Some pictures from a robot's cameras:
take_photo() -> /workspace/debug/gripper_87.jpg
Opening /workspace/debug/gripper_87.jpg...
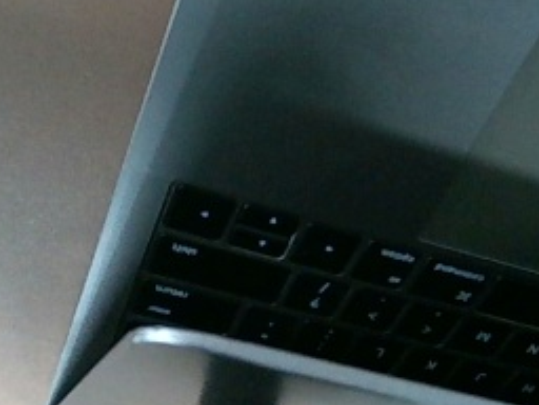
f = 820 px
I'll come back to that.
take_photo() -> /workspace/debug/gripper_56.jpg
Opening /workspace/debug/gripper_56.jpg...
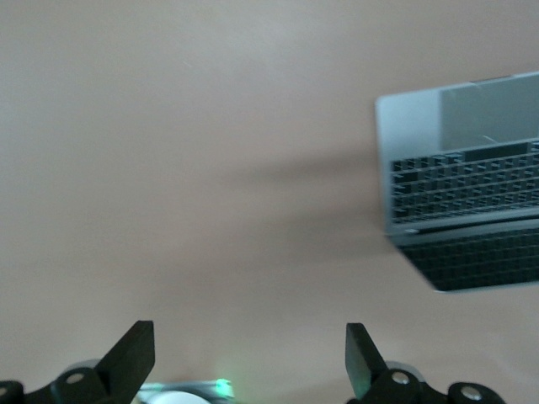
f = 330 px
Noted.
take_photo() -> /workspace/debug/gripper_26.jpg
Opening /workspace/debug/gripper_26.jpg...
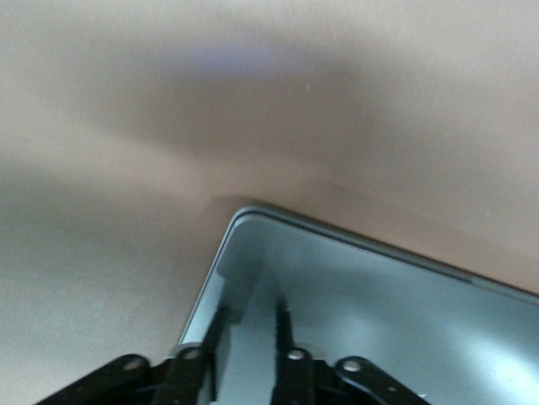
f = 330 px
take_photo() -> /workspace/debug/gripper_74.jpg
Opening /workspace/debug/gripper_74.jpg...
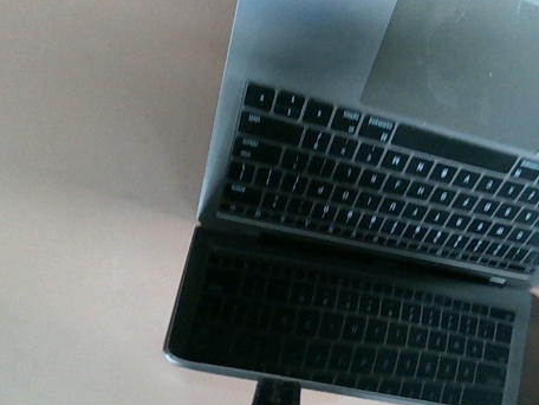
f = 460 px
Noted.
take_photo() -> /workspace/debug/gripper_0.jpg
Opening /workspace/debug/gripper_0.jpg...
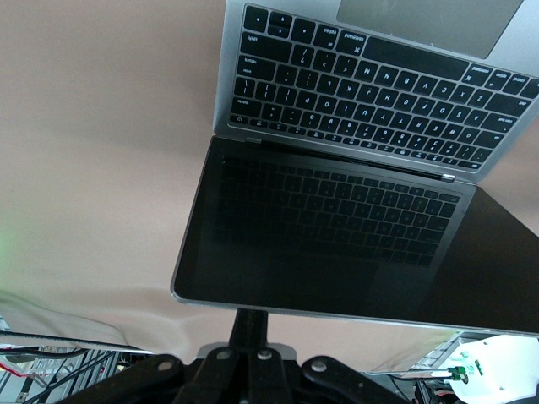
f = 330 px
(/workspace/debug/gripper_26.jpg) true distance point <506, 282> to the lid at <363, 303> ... 3.2 in
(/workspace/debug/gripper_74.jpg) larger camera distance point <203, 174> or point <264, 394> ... Point <203, 174>
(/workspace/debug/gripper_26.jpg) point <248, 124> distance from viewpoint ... 4.8 in
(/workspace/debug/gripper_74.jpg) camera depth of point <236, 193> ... 13.0 in
